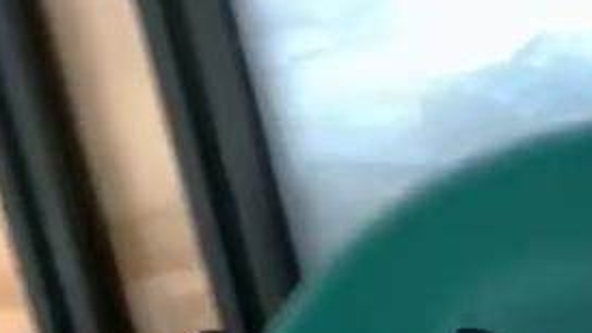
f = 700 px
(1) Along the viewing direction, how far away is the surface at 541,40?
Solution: 19.9 cm
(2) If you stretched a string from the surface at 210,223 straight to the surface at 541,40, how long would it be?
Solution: 10.7 cm
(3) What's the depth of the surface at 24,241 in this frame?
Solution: 21.8 cm
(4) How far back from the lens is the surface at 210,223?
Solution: 20.7 cm
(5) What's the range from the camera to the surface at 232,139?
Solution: 20.9 cm
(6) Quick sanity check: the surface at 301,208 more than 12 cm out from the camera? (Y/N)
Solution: Y
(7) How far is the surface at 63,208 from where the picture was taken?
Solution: 21.6 cm
